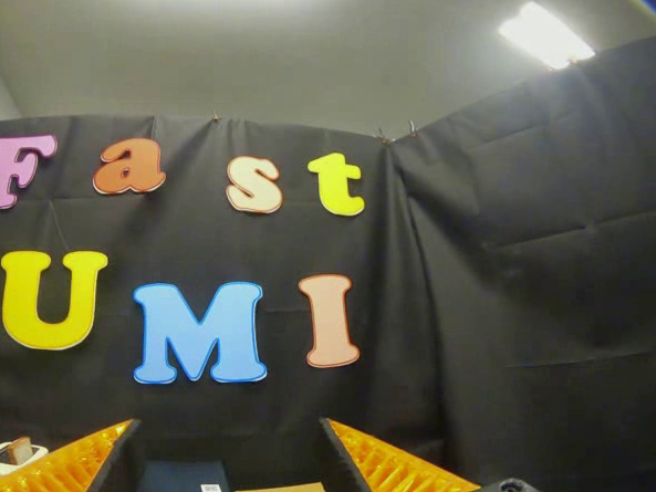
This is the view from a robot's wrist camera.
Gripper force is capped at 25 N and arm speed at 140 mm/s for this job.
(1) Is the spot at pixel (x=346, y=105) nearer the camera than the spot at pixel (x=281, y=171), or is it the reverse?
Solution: the spot at pixel (x=281, y=171)
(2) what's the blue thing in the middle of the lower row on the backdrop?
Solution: It's a blue cutout of the letter M.
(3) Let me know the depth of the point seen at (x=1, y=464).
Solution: roughly 33.2 cm
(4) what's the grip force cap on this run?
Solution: The gripper force is capped at 25 N.
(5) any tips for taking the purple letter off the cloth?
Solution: Grip it gently by an edge and peel it away slowly so it doesn't bend or tear.
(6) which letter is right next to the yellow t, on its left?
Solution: the cream-coloured s
